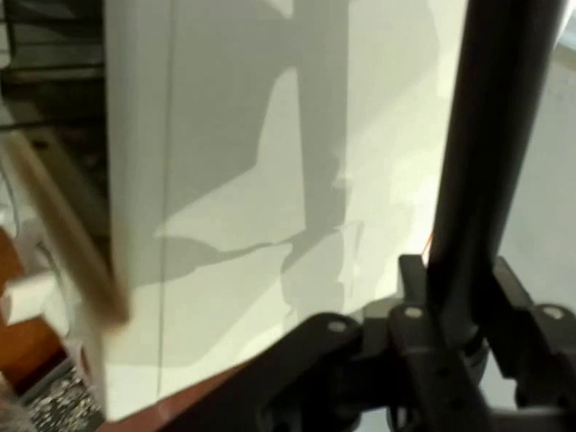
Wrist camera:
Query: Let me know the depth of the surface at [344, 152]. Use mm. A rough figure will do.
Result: 200 millimetres
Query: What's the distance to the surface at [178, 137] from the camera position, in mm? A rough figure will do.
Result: 155 millimetres
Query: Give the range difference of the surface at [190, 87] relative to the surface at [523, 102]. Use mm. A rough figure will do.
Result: 39 millimetres
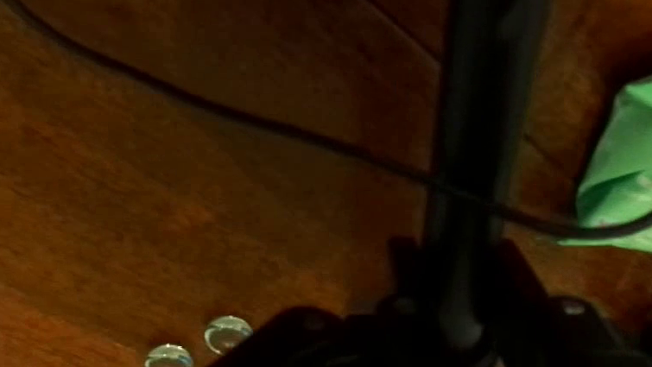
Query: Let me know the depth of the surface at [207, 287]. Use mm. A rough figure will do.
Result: 238 millimetres
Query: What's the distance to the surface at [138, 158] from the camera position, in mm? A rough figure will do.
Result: 201 millimetres
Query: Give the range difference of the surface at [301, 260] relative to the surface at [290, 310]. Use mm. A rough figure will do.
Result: 112 millimetres
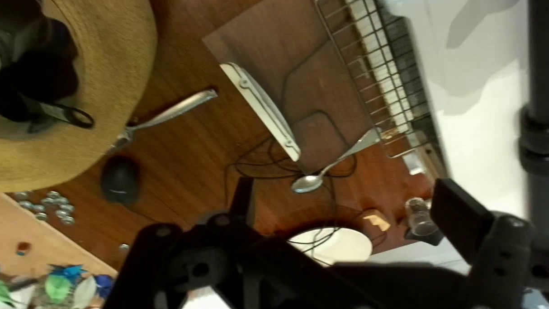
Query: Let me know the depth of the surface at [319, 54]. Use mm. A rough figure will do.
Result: 423 millimetres
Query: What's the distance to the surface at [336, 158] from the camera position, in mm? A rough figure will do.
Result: 556 millimetres
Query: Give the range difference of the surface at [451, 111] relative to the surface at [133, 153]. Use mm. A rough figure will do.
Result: -287 millimetres
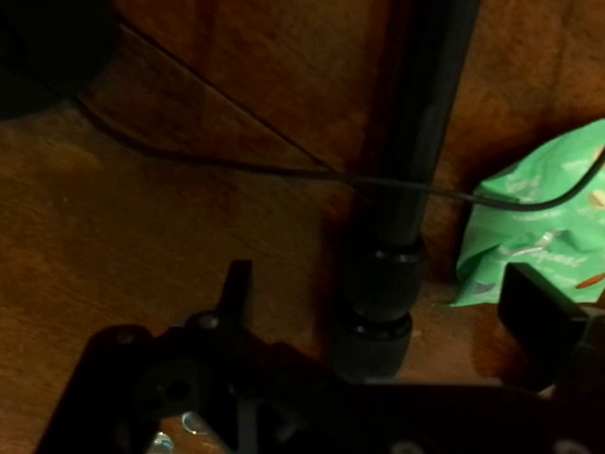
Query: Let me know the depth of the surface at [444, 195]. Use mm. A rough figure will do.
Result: 183 millimetres
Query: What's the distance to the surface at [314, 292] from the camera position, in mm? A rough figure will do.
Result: 207 millimetres
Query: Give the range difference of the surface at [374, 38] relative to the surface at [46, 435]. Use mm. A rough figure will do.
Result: 79 millimetres
